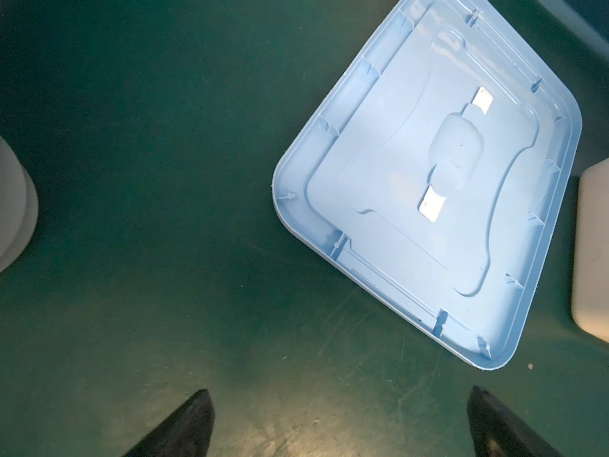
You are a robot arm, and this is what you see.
- hand lateral shift for the blue lid: right: 7.7 cm
- Cam-frame TCP up/down to face the blue lid: up
- the blue lid depth value: 22.8 cm
